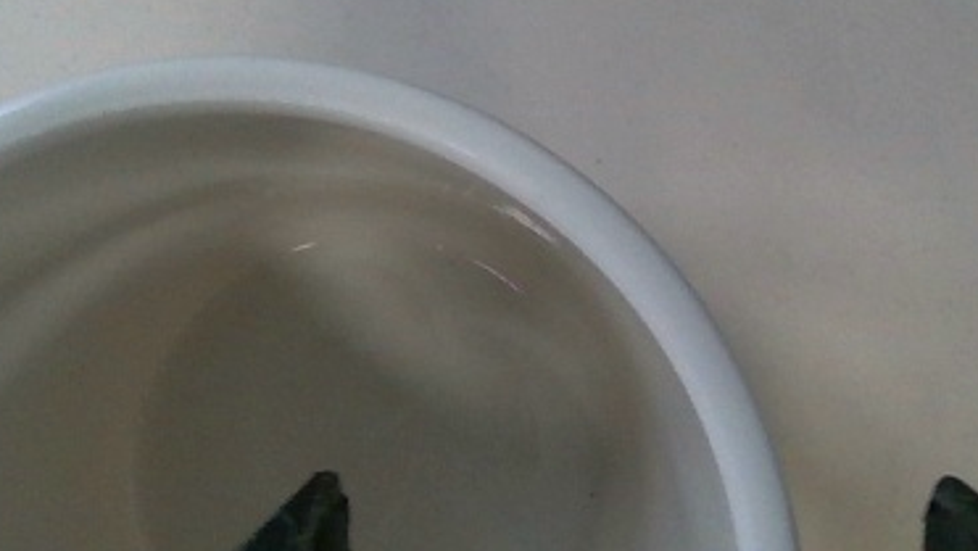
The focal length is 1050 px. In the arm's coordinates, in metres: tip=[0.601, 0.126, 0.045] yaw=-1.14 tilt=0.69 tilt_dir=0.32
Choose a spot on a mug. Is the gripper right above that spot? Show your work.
Mug: pixel (499, 312)
Where the gripper would land: (634, 506)
Error right in the picture ≈ -0.010 m
Error up in the picture ≈ 0.027 m
Picture right, in the arm's axes = (cos(yaw), sin(yaw)) = (cos(-1.14), sin(-1.14)) = (0.418, -0.909)
Picture up, in the arm's axes = (-sin(yaw), cos(yaw)) = (0.909, 0.418)
Move = error right * picture right + error up * picture up = -0.010 * (0.418, -0.909) + 0.027 * (0.909, 0.418) = (0.020, 0.020) m
Goal = tip + move = (0.601, 0.126) + (0.020, 0.020) = (0.621, 0.146) m
Length of the move = sqrt(0.020^2 + 0.020^2) = 0.028 m
Lined up (within 0.02 m)? 0.028 >= 0.02, so no
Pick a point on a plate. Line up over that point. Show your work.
Plate: pixel (974, 154)
Where the gripper would land: (634, 506)
Error right in the picture ≈ 0.069 m
Error up in the picture ≈ 0.055 m
Picture right, in the arm's axes = (cos(yaw), sin(yaw)) = (cos(-1.14), sin(-1.14)) = (0.418, -0.909)
Picture up, in the arm's axes = (-sin(yaw), cos(yaw)) = (0.909, 0.418)
Move = error right * picture right + error up * picture up = 0.069 * (0.418, -0.909) + 0.055 * (0.909, 0.418) = (0.079, -0.040) m
Goal = tip + move = (0.601, 0.126) + (0.079, -0.040) = (0.680, 0.086) m
Length of the move = sqrt(0.079^2 + (-0.040)^2) = 0.089 m
Lined up before moving (within 0.02 m)? 0.089 >= 0.02, so no
